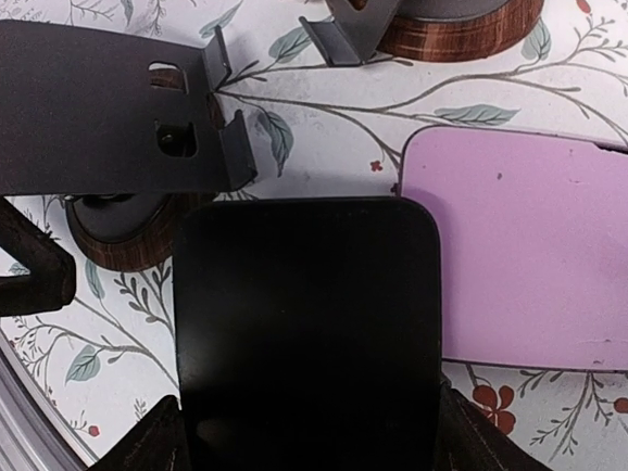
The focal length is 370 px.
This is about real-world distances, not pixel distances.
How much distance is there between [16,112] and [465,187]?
13.4cm

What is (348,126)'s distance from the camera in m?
0.12

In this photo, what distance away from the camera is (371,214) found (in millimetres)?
93

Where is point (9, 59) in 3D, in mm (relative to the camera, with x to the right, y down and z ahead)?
(-94, -54, 78)

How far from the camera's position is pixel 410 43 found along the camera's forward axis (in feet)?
0.38

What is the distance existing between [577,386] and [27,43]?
0.21m

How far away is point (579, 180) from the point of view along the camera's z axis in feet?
0.30

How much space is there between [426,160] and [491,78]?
1.67 inches

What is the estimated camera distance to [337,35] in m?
0.12

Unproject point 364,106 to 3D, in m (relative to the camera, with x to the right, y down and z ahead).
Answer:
(0.018, -0.045, 0.123)

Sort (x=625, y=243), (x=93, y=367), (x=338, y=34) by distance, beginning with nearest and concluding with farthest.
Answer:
(x=625, y=243), (x=338, y=34), (x=93, y=367)

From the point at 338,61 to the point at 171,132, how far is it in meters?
0.06

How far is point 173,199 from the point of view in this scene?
13.0 centimetres

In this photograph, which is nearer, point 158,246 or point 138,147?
point 138,147

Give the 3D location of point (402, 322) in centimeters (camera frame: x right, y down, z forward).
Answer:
(2.3, 2.2, 9.1)

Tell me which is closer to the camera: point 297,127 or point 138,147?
point 138,147

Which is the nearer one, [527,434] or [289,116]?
[527,434]

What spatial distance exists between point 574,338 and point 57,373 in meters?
0.22

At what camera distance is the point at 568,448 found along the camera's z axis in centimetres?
8.6

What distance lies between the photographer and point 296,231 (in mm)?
93

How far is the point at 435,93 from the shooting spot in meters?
0.12

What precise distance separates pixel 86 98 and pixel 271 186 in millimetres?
70

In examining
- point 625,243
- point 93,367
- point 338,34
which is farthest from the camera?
point 93,367
